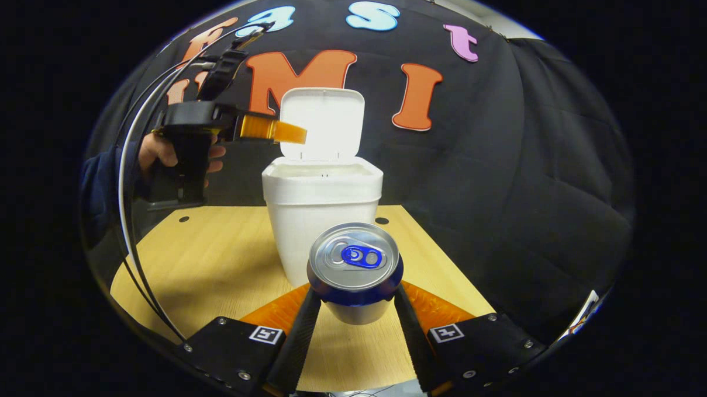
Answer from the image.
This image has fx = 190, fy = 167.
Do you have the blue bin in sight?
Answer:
no
Guess how far the open bin is from the lens.
Answer:
Estimated at 27.4 cm.
